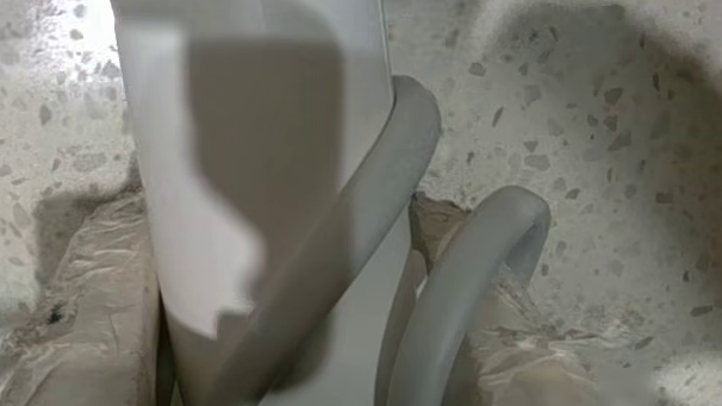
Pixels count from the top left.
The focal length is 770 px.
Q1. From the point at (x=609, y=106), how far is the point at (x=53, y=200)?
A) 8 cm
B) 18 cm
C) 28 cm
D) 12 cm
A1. D

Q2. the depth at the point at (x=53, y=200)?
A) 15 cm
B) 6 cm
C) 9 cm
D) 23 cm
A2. A

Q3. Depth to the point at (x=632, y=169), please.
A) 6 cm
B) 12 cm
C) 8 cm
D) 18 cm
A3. D

